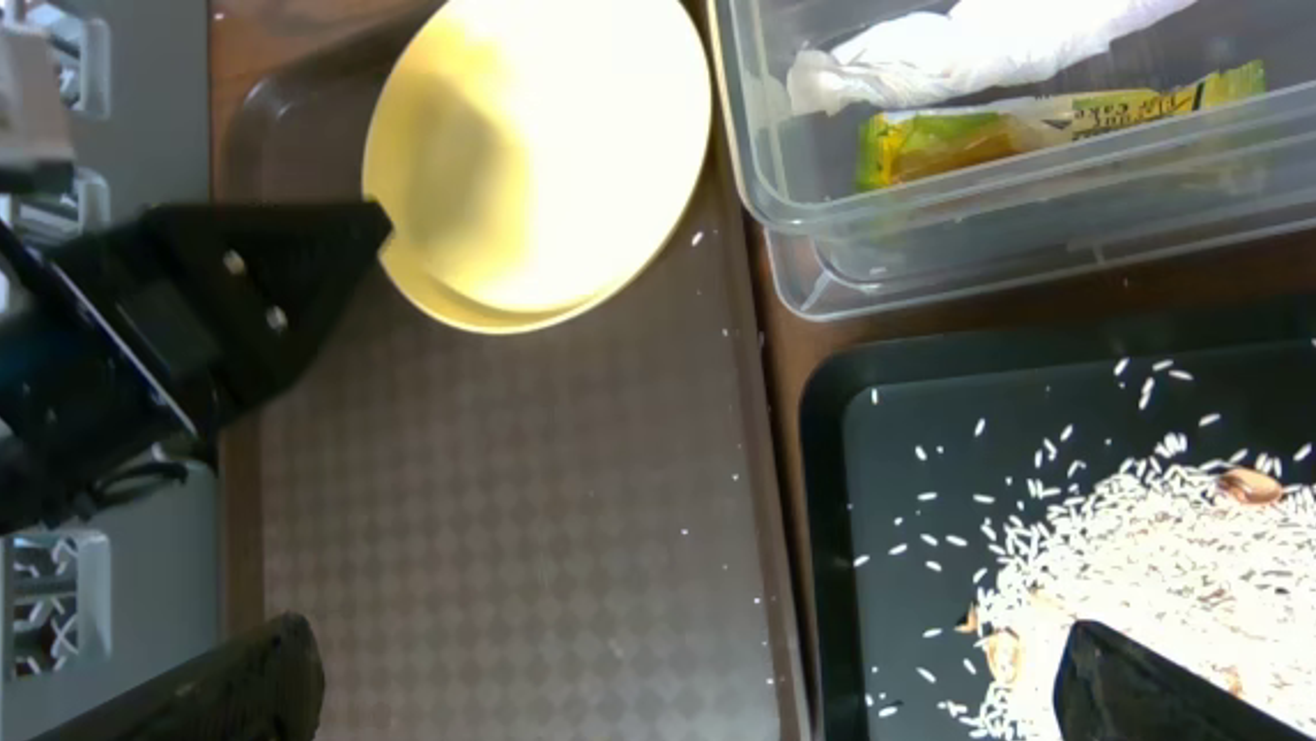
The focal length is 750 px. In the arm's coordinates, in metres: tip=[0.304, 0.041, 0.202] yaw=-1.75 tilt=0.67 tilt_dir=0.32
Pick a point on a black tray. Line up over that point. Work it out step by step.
Black tray: at (1296, 394)
Spot straight below the gripper: (871, 575)
Offset right in the picture ≈ 0.141 m
Offset up in the picture ≈ 0.063 m
Picture right, in the arm's axes = (cos(yaw), sin(yaw)) = (cos(-1.75), sin(-1.75)) = (-0.178, -0.984)
Picture up, in the arm's axes = (-sin(yaw), cos(yaw)) = (0.984, -0.178)
Move = offset right × picture right + offset up × picture up = 0.141 × (-0.178, -0.984) + 0.063 × (0.984, -0.178) = (0.037, -0.150) m
Target = tip + move = (0.304, 0.041) + (0.037, -0.150) = (0.341, -0.109) m
Distance to move = √(0.037² + (-0.150)²) = 0.154 m
Lined up before the move (within 0.02 m)? 0.154 ≥ 0.02, so no
